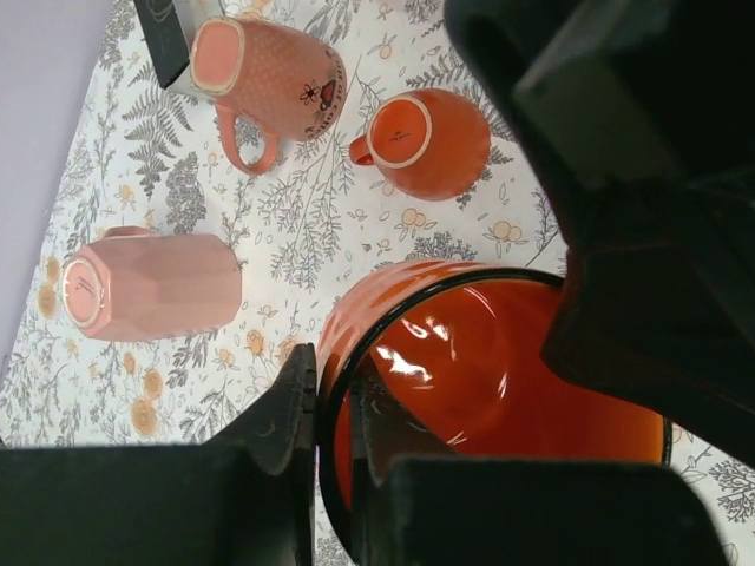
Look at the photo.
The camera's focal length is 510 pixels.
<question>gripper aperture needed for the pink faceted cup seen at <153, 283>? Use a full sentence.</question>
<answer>The physical width of the pink faceted cup seen at <153, 283> comes out to 3.0 inches.</answer>
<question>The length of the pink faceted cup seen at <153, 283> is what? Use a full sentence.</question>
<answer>At full length, the pink faceted cup seen at <153, 283> measures close to 4.9 inches.</answer>
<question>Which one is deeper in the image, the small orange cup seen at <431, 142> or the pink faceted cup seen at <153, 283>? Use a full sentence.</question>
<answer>Of the pink faceted cup seen at <153, 283> and the small orange cup seen at <431, 142>, the more remote from the camera is the pink faceted cup.</answer>
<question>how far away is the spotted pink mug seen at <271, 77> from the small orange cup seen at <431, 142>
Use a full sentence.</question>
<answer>The estimated distance from the spotted pink mug to the small orange cup seen at <431, 142> is 4.2 inches.</answer>
